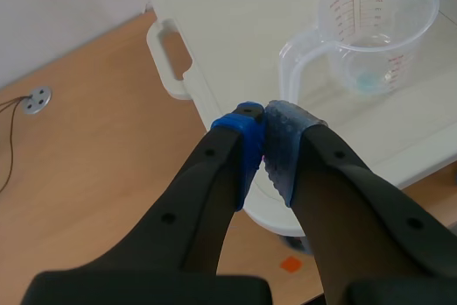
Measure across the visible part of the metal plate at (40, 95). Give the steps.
Actual size ~ 7.6 cm
Opposite edges: (24, 112), (49, 87)
Apparent size = sqrt((49 - 24)**2 + (112 - 87)**2) = 35 px
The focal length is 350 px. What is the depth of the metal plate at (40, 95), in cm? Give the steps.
Depth = focal length * actual size / apparent size = 350 * 7.6 / 35 = 76.0 cm
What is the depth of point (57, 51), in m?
0.826
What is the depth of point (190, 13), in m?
0.456
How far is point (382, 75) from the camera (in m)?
0.305
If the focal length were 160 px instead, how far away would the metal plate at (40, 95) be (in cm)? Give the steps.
Depth = focal length * actual size / apparent size = 160 * 7.6 / 35 = 34.7 cm
